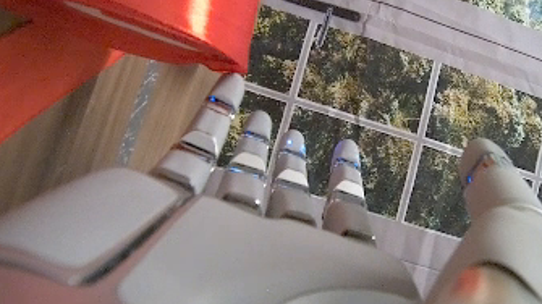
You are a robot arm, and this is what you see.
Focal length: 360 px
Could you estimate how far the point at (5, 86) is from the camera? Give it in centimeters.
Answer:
Somewhere near 17.0 centimeters.
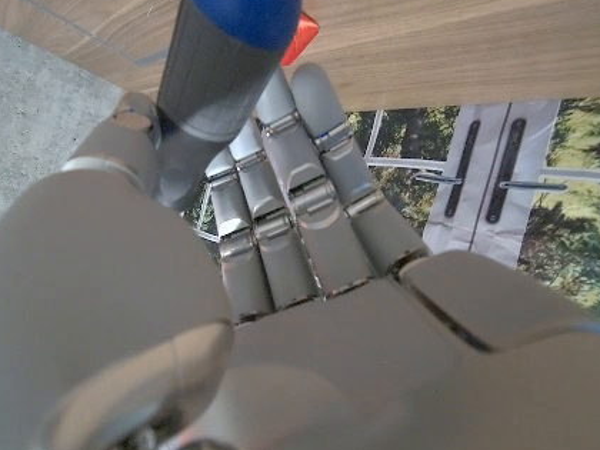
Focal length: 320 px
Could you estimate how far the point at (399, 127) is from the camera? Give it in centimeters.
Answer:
Somewhere near 51.7 centimeters.
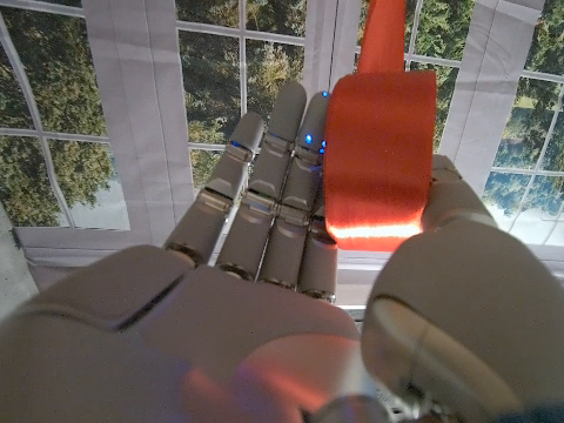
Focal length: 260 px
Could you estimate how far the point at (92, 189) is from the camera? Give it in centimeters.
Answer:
Somewhere near 63.5 centimeters.
